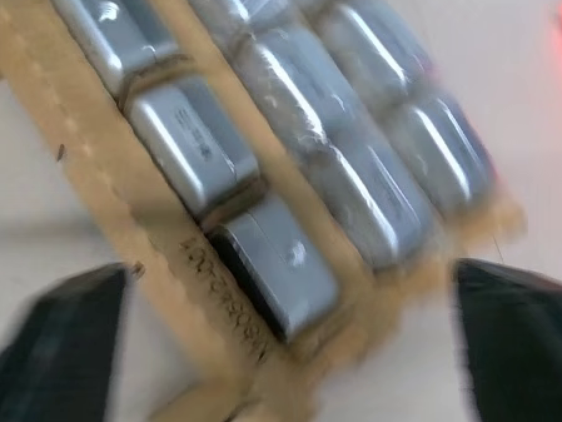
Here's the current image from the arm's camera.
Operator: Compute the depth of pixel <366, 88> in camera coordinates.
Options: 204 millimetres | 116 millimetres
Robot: 204 millimetres
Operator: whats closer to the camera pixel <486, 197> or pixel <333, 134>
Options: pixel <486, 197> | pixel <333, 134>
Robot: pixel <333, 134>
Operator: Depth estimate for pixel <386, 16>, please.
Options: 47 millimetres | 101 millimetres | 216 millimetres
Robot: 216 millimetres
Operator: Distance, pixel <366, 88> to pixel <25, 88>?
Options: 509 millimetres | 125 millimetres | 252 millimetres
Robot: 125 millimetres
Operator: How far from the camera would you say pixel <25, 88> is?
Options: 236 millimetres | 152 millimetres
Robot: 152 millimetres
